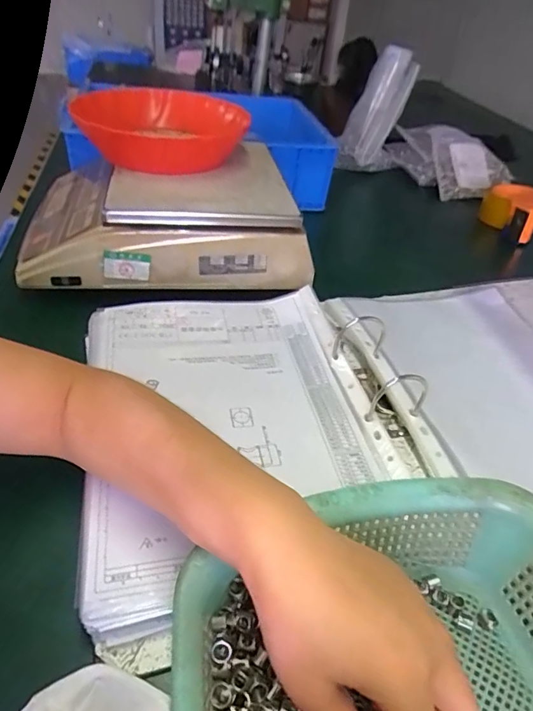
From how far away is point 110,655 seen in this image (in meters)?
0.270

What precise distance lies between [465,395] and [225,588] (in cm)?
33.1

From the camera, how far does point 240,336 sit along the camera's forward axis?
476mm

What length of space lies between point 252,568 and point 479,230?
0.765 meters

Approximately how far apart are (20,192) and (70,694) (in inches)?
80.61

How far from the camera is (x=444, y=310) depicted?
1.873 feet

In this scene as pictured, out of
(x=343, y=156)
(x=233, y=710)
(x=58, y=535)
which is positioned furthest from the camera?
(x=343, y=156)

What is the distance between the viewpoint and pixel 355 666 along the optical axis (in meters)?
0.198

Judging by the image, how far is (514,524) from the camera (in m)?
0.279

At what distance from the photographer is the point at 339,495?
276 mm

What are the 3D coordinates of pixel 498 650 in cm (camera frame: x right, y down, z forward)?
(13.8, 17.6, 28.2)

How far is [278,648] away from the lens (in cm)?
21.0

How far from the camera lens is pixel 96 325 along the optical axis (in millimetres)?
461

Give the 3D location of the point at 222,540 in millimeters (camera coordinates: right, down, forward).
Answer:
(-21, 88, 227)

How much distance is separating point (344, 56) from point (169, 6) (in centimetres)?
165.1

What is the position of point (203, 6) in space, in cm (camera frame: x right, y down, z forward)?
(-29.9, -164.9, 223.2)

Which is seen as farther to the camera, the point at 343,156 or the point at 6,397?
the point at 343,156

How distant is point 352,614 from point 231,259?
0.381m

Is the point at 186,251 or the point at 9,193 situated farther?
the point at 9,193

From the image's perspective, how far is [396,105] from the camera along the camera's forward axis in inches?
31.95

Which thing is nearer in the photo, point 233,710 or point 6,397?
point 233,710

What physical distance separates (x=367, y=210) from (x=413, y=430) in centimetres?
62.4

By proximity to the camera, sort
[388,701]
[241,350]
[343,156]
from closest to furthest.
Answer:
[388,701] < [241,350] < [343,156]
